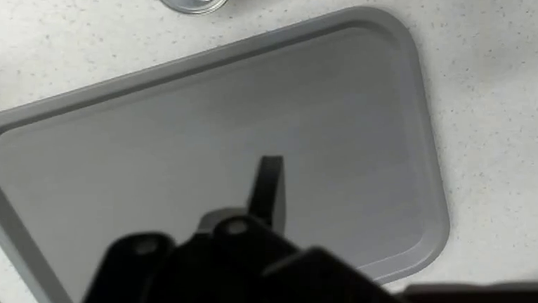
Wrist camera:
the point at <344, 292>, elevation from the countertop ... 38 cm
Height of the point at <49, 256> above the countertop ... 0 cm
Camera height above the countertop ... 45 cm
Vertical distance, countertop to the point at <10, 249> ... 2 cm
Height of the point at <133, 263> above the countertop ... 36 cm
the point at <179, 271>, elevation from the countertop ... 36 cm
